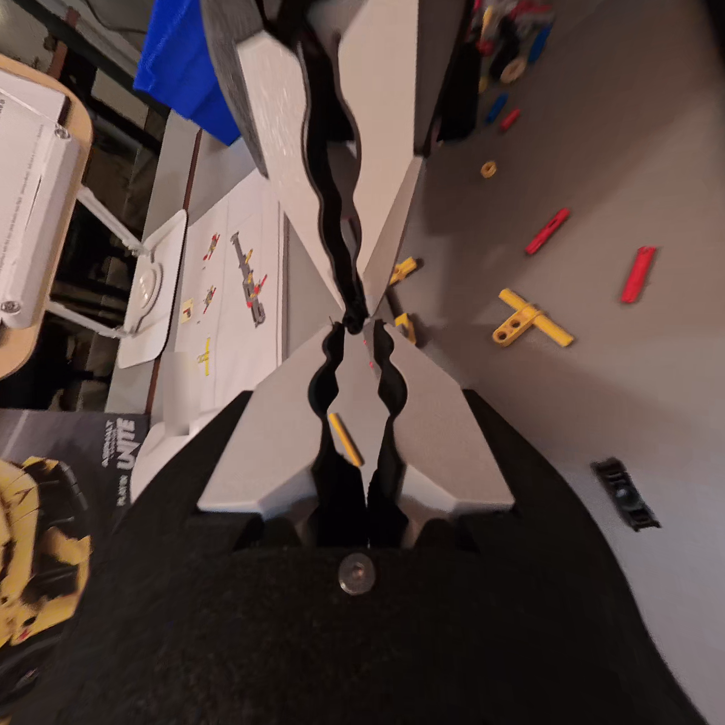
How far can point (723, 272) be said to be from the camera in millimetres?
111

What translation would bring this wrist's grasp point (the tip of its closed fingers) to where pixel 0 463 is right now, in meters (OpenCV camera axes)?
(-0.322, 0.104, 0.118)

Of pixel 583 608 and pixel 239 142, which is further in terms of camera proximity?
pixel 239 142

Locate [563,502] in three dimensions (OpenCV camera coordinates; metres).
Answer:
(0.043, 0.030, 0.065)

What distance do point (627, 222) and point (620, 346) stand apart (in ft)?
0.180

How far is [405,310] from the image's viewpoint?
0.620ft

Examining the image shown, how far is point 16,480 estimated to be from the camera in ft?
0.898

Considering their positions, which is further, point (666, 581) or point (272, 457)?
point (666, 581)

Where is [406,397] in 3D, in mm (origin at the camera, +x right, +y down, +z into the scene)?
(13, 11, 94)

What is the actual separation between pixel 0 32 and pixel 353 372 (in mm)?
5234

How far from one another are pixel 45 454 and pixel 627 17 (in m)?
0.525

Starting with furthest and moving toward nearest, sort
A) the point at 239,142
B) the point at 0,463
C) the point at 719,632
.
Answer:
the point at 239,142
the point at 0,463
the point at 719,632

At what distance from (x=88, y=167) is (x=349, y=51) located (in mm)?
3878

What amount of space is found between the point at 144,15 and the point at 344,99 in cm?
632.3

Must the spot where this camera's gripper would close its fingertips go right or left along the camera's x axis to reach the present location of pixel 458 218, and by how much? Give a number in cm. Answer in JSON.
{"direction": "right", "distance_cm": 5.7}

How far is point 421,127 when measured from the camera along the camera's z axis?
0.095 m

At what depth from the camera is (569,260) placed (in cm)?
14.1

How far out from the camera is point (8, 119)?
0.997ft

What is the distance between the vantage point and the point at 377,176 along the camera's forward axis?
0.106 metres

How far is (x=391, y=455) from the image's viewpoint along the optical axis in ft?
0.246

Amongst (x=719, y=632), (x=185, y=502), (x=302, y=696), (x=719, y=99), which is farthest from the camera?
(x=719, y=99)

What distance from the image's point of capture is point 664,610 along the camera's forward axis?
103mm

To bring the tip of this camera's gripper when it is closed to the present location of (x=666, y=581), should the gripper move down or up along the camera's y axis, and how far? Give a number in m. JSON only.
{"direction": "down", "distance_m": 0.090}

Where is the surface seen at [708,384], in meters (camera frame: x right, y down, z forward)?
(0.123, 0.008, 0.108)

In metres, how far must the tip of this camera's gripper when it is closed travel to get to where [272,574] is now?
0.115

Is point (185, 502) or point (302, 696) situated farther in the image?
point (185, 502)

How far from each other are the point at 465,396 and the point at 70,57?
2.289 m
